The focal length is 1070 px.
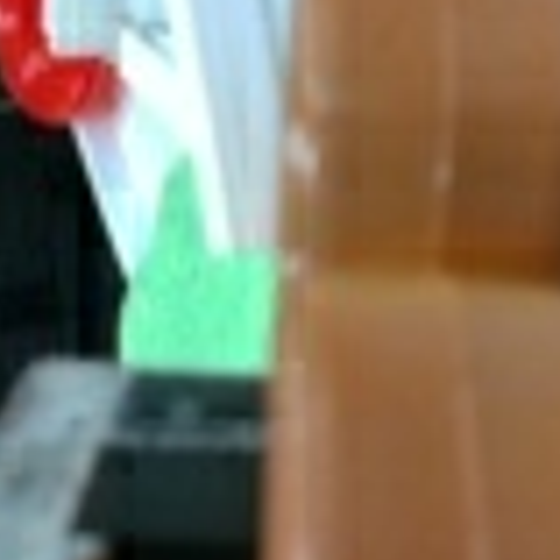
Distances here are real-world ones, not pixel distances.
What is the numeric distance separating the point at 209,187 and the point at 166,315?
0.072 metres

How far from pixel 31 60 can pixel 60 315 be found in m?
0.430

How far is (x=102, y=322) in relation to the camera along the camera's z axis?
675 millimetres

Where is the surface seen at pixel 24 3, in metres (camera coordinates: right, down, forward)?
(-0.058, -0.063, 0.257)

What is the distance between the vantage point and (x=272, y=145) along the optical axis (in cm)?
13.3

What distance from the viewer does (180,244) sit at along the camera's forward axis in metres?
0.199

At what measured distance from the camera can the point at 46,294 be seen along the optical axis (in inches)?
26.15

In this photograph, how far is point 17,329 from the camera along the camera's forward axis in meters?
0.665

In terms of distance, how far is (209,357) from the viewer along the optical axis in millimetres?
185

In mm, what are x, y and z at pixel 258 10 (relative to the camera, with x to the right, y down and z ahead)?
(-2, -33, 134)

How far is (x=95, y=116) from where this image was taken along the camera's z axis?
0.249m

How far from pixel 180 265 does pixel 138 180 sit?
0.159 ft

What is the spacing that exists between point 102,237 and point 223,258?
49.1 centimetres

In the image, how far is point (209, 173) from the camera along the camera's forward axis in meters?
0.133

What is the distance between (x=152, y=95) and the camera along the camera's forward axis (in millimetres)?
196

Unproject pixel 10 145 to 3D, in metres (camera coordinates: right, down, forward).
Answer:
(-0.154, -0.077, 0.639)
